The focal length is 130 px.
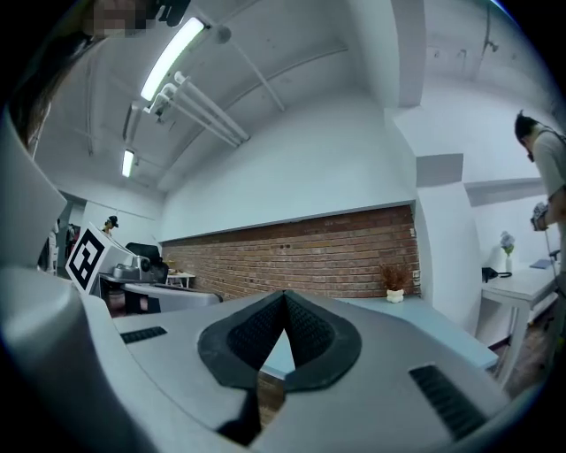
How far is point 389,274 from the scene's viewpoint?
68.0 cm

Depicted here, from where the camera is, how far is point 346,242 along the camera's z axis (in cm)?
101.1

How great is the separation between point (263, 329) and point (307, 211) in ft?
3.469

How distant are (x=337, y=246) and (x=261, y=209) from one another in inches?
31.73

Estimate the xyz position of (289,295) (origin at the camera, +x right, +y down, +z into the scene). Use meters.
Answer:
(0.004, 0.057, 0.101)

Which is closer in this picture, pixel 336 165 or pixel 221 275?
pixel 336 165

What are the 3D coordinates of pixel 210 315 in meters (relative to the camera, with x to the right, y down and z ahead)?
(-0.038, 0.046, 0.056)

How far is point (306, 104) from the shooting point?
1391 mm

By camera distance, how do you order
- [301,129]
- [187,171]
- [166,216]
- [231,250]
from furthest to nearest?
[166,216] → [187,171] → [231,250] → [301,129]

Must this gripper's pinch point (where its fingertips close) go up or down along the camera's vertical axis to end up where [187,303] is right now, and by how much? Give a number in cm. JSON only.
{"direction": "down", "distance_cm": 2.5}

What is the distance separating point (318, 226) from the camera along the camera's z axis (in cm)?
115.0

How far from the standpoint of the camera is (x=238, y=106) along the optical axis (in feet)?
5.115

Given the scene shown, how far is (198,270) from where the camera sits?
1.953 metres

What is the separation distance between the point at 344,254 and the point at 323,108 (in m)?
1.631

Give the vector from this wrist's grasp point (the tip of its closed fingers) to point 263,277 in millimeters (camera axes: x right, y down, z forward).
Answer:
(-206, 480, 1209)

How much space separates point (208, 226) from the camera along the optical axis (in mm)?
1787

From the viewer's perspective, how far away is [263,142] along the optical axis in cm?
159.7

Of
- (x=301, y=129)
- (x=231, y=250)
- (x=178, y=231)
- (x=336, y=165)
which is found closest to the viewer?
(x=336, y=165)

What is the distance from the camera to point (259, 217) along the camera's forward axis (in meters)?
1.330

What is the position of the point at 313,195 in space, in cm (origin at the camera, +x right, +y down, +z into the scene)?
(24.2, -24.9, 109.4)

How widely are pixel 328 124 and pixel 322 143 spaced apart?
281 mm

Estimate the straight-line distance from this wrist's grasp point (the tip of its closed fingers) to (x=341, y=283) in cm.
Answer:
104.5

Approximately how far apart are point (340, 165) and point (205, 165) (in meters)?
2.571

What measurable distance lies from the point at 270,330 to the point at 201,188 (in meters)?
2.720

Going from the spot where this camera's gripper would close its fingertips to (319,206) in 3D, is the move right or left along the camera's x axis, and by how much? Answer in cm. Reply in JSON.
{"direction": "right", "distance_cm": 28.8}

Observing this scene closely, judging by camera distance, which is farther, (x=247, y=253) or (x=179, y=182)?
(x=179, y=182)

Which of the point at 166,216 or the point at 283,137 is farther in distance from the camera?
the point at 166,216
